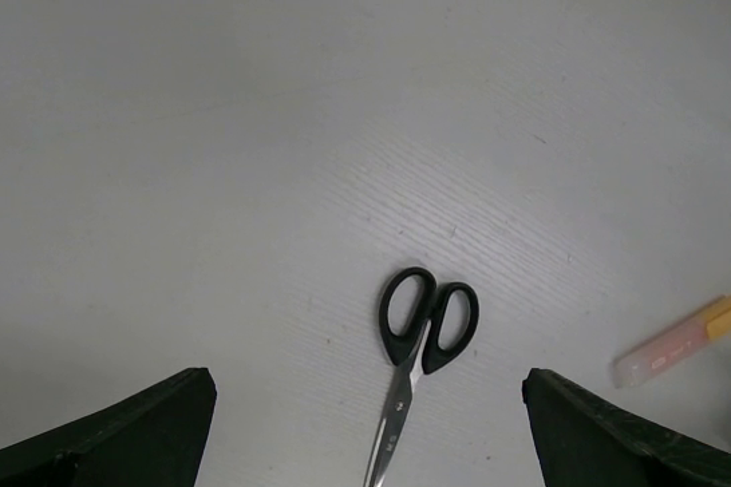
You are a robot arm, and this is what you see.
Q1. How far ahead along the tool axis is the pink-orange marker at <680, 339> from the TCP?
[A] 8.8 cm
[B] 14.5 cm
A1. [B] 14.5 cm

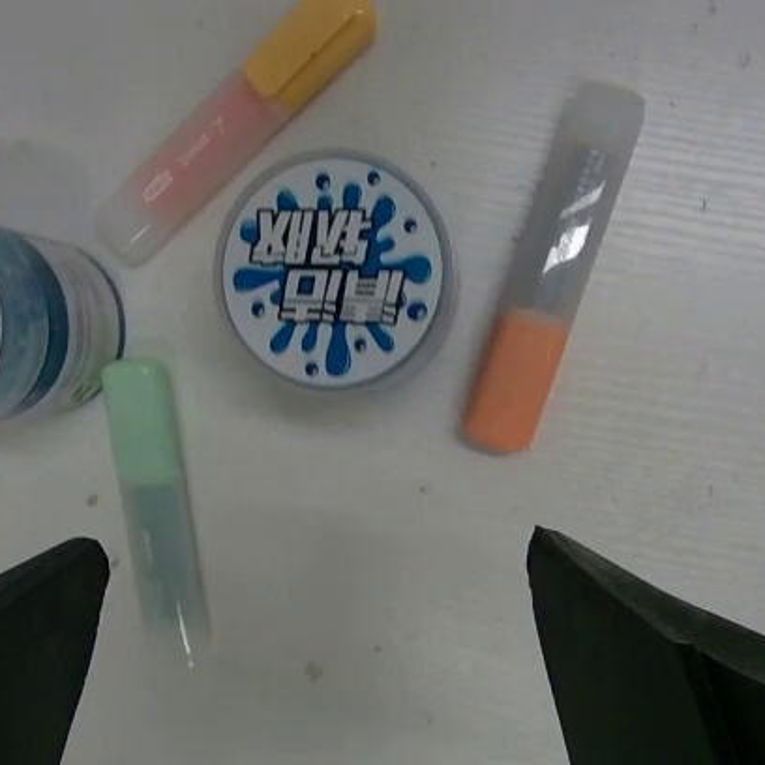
Q2. How far ahead along the tool axis is the orange marker at <554, 272> from the TCP?
[A] 11.7 cm
[B] 7.4 cm
A2. [A] 11.7 cm

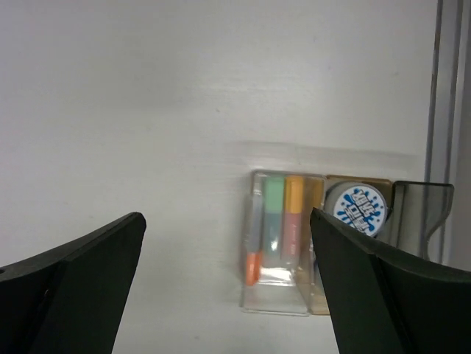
Q3. How far ahead along the tool axis is the metal rail at <434, 88> from the TCP?
[A] 43.7 cm
[B] 26.2 cm
A3. [B] 26.2 cm

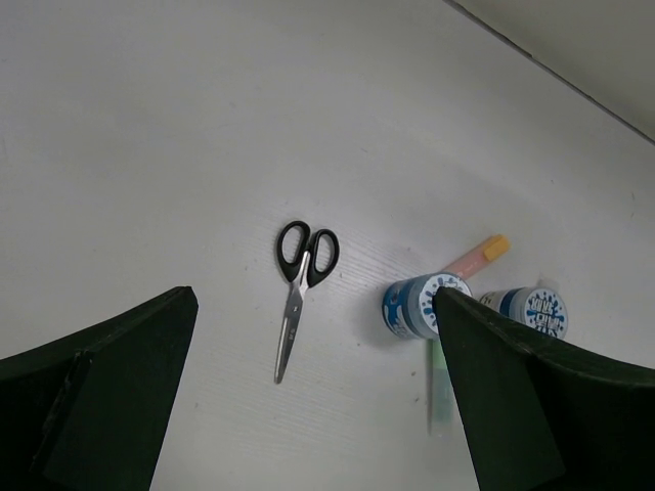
Q4. How far ahead along the tool axis is the scissors at <296, 300> from the TCP?
[A] 12.7 cm
[B] 21.2 cm
A4. [A] 12.7 cm

